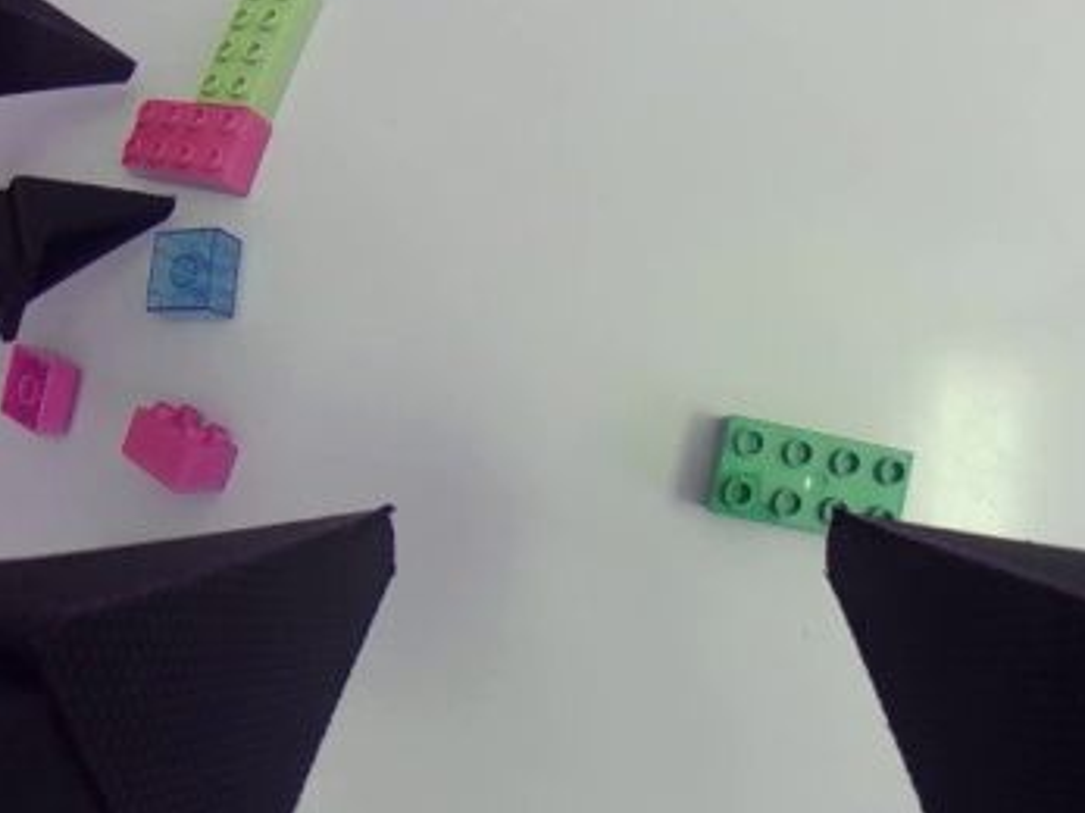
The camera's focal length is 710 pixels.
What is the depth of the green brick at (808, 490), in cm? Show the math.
True size ≈ 2.9 cm
Edges: (801, 527), (819, 435)
Size in the image = sqrt((819 - 801)^2 + (527 - 435)^2) = 94 px
Depth = focal length * true size / size in the image = 710 * 2.9 / 94 = 21.9 cm
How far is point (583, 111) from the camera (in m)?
0.25
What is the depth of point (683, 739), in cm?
22.1
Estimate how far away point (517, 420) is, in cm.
23.8
